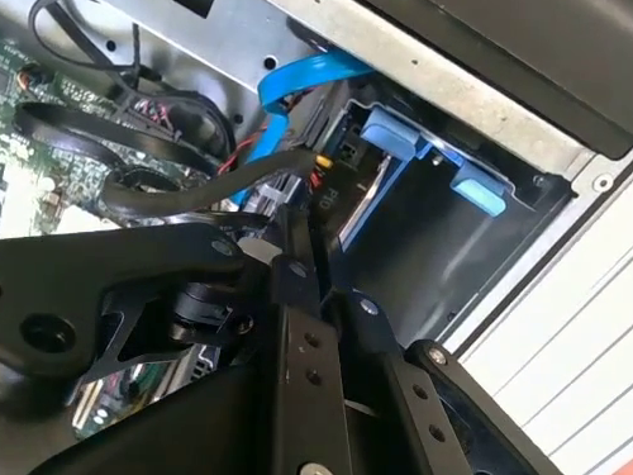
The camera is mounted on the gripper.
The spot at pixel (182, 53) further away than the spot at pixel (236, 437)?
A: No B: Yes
B
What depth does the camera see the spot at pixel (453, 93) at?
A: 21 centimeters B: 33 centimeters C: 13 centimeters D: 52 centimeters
C
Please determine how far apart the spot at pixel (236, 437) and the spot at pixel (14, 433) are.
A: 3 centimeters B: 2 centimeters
A
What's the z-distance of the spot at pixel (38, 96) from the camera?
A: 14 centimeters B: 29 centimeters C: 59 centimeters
B
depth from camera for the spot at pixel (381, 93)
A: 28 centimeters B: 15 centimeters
B
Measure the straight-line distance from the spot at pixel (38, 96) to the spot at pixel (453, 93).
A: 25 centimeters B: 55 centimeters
A
